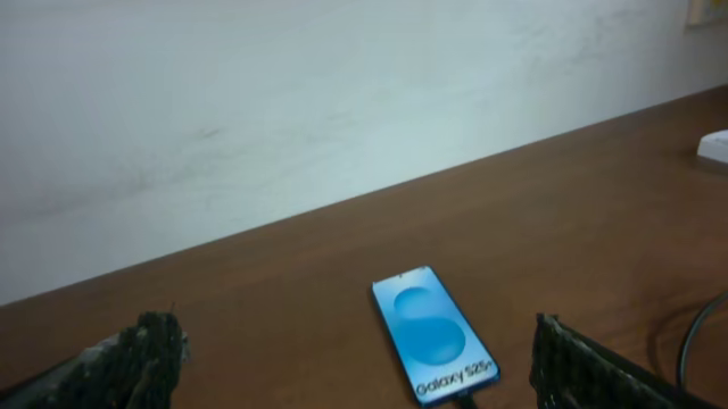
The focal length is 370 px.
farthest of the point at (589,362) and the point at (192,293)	the point at (192,293)
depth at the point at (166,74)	494 mm
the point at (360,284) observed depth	450 mm
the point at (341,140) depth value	598 mm
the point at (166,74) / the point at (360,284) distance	381 mm
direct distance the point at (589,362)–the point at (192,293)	512 mm
